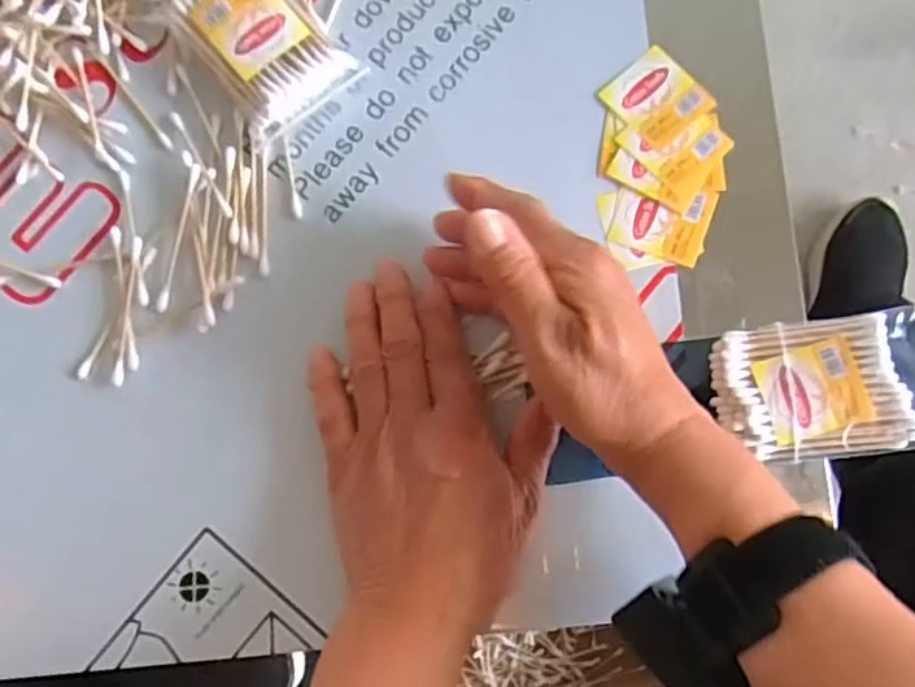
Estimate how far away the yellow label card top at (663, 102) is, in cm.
38.1
